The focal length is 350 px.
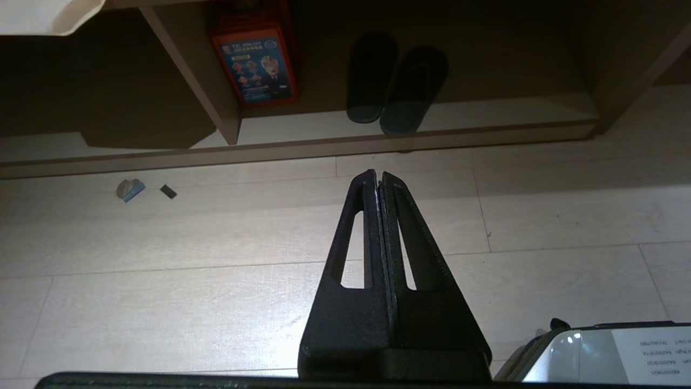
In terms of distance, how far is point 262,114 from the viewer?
816 millimetres

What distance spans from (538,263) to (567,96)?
37.3cm

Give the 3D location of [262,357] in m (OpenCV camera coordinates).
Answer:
(-0.158, 0.303, 0.663)

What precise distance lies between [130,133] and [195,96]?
171 millimetres

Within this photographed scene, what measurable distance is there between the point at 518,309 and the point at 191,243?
68.8cm

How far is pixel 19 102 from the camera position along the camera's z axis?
0.889 meters

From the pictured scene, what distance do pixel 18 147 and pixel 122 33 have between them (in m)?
0.390

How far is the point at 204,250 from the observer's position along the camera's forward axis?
76.6cm

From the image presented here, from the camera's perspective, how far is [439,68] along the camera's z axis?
2.690ft

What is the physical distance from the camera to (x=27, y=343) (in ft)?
2.328

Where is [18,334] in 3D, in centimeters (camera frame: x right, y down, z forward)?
(-67.6, 28.3, 71.9)

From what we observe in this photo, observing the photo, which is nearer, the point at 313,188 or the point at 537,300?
the point at 537,300

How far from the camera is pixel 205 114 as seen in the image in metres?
0.823

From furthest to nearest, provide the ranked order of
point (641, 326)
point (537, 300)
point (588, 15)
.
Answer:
point (588, 15)
point (537, 300)
point (641, 326)

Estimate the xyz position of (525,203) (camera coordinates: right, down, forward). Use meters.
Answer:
(0.385, 0.012, 0.753)

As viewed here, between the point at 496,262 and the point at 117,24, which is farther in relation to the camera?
the point at 117,24

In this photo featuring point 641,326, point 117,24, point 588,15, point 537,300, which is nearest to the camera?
point 641,326

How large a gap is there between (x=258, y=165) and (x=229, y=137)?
0.353 ft

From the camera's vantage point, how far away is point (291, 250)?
0.750 meters

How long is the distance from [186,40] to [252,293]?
48.1 cm

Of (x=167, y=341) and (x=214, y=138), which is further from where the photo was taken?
(x=214, y=138)

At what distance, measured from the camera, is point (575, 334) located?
41.1 centimetres

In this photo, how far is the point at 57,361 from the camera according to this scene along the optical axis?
0.691 metres
